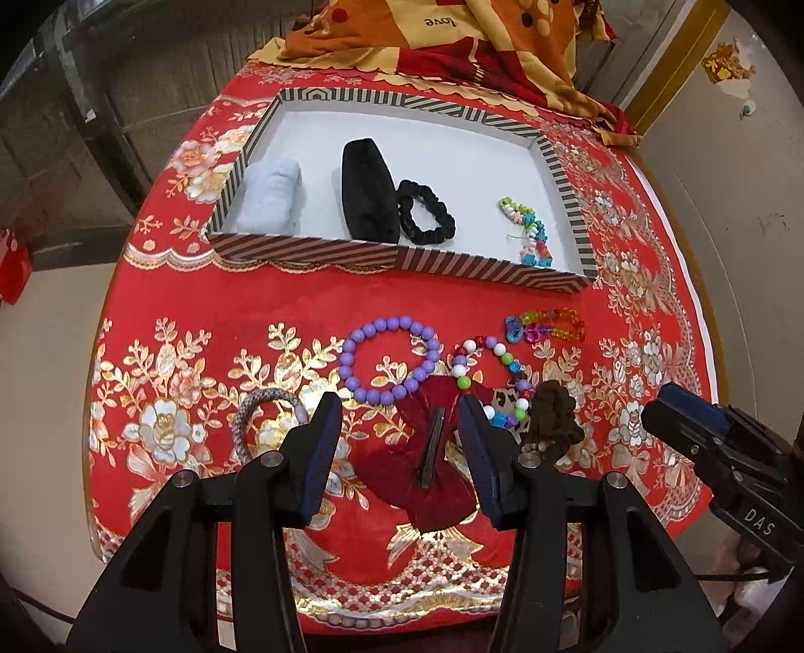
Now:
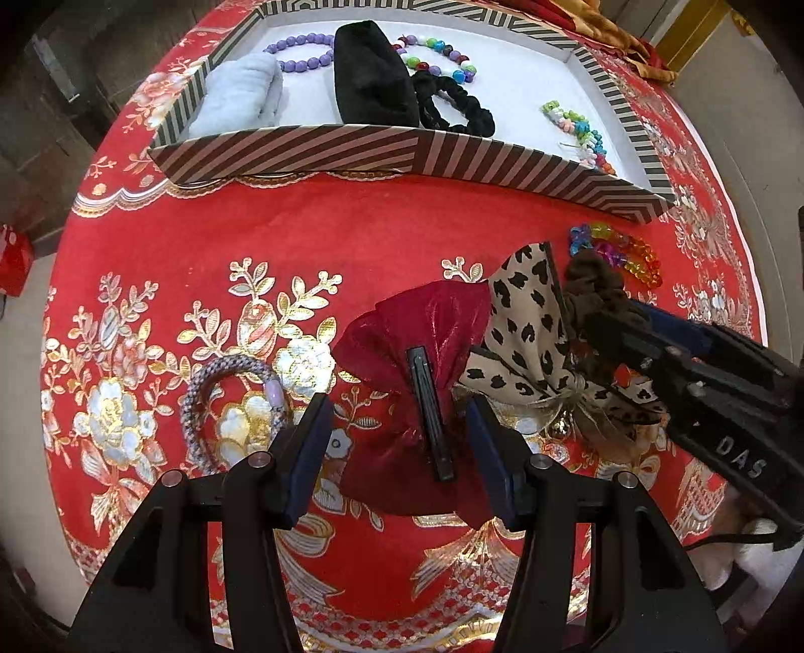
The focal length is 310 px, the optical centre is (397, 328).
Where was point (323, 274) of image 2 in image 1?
[333, 339]
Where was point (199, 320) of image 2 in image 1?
[245, 363]
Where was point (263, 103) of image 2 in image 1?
[291, 208]
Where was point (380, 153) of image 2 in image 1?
[372, 257]
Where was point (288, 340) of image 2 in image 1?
[309, 380]
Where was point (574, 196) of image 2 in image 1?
[511, 280]
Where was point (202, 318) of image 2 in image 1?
[248, 361]
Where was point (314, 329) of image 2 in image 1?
[327, 374]
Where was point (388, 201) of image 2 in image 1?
[376, 289]
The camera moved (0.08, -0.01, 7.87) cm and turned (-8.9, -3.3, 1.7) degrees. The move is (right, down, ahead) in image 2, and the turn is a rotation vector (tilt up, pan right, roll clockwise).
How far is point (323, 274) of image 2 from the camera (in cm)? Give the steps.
Match in image 1: (333, 339)
Lens distortion: small
Without the rotation = (333, 339) rotated by (8.9, 3.3, -1.7) degrees = (351, 292)
Disparity in x = 351 − 323 = 28 px
Pixels from centre = 351 − 397 = -46 px
Depth = (focal length × move right − pixels from centre × move ahead) / disparity = (310 × 0.08 − (-46) × 7.87) / 28 = (24.8 − (-362.02)) / 28 = 386.82 / 28 = 13.8 cm
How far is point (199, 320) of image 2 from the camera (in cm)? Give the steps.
Match in image 1: (245, 363)
Lens distortion: too large to triangulate
Estimated depth ≈ 12.8 cm
